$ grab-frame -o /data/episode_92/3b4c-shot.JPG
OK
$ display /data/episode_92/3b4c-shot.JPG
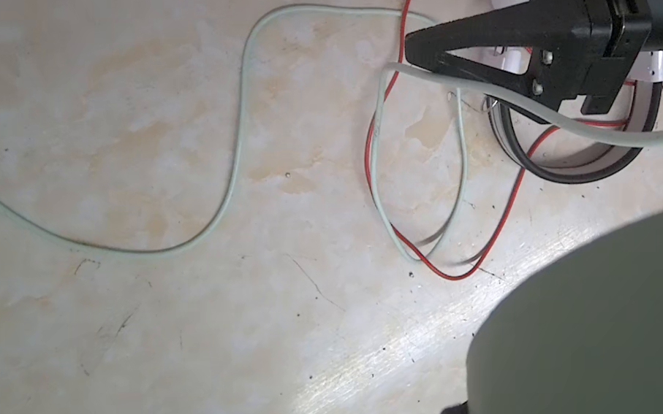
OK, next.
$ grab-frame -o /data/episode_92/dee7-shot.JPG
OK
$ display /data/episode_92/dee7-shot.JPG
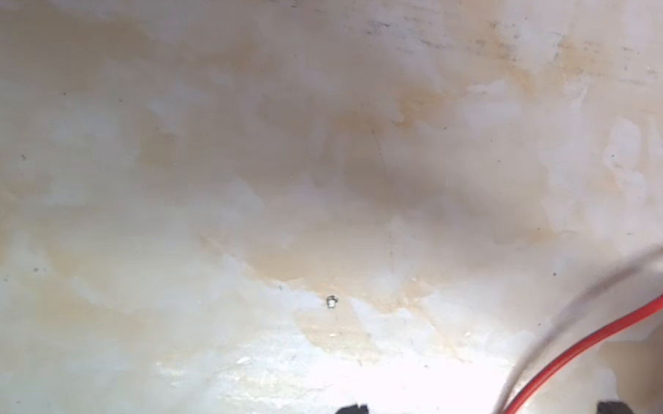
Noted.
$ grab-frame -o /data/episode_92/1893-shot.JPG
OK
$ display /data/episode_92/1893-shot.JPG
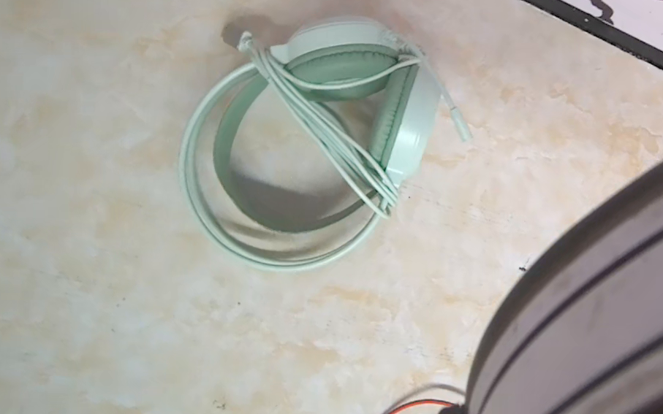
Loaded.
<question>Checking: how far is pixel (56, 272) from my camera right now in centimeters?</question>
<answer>About 46.3 centimetres.</answer>
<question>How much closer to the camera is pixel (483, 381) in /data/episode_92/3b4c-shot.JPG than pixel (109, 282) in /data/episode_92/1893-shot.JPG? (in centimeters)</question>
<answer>38.5 centimetres.</answer>
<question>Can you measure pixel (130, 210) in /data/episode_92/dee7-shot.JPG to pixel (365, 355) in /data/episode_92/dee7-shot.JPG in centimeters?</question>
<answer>About 8.1 centimetres.</answer>
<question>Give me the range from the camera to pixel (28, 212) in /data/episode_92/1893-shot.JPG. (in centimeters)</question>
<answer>About 46.7 centimetres.</answer>
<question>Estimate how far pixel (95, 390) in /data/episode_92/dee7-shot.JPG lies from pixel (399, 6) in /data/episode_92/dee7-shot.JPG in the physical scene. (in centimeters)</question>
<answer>About 13.9 centimetres.</answer>
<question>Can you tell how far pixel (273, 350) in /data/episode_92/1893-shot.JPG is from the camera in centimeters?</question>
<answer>About 46.7 centimetres.</answer>
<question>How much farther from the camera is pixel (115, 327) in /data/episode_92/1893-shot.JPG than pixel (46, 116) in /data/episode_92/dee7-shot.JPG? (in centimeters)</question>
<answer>30.1 centimetres.</answer>
